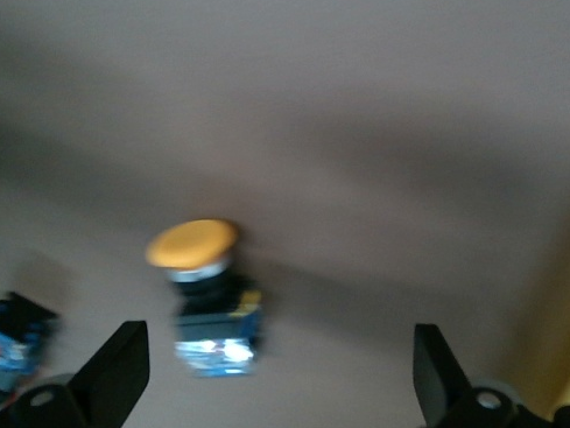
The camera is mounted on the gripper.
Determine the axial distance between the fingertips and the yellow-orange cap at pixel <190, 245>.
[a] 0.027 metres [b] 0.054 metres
b

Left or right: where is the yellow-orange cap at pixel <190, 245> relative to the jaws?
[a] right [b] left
b

